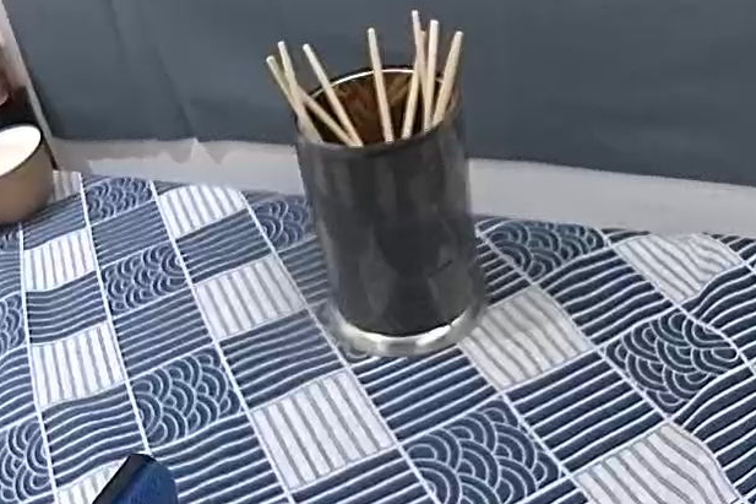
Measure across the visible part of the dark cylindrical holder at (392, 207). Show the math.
Real size ≈ 9.7 cm
Opposite edges: (321, 248), (472, 223)
Size in the image = sqrt((472 - 321)^2 + (248 - 223)^2) = 153 px
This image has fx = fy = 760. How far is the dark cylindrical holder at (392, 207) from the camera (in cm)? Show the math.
Distance = focal length * real size / size in the image = 760 * 9.7 / 153 = 48.2 cm
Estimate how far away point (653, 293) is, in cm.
53.4
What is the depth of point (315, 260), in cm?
59.6
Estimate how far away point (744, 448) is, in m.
0.423
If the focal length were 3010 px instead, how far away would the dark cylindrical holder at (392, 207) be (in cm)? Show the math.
Distance = focal length * real size / size in the image = 3010 * 9.7 / 153 = 190.8 cm
